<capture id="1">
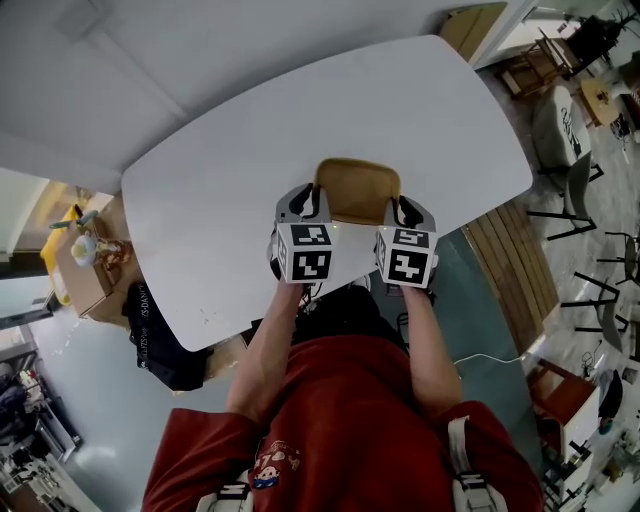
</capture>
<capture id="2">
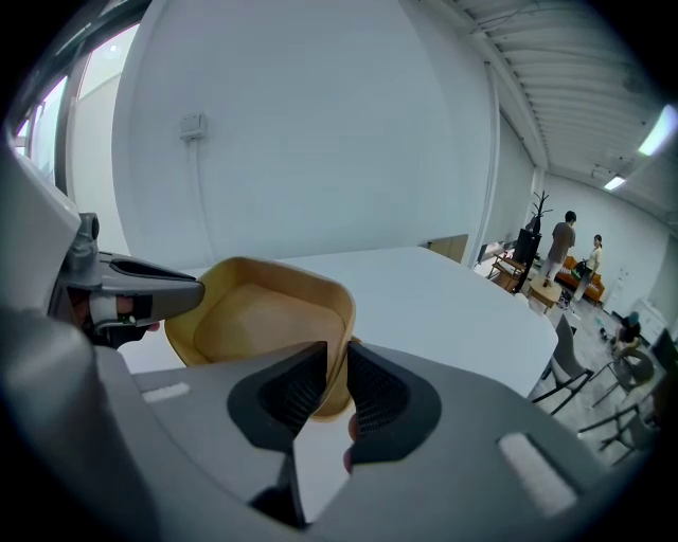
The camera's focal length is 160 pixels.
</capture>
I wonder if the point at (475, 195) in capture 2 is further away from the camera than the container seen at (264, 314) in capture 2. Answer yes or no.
Yes
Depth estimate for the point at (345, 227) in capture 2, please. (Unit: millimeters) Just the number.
686
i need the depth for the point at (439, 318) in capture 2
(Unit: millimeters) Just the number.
295
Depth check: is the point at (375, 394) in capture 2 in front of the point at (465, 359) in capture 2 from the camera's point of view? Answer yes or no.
Yes
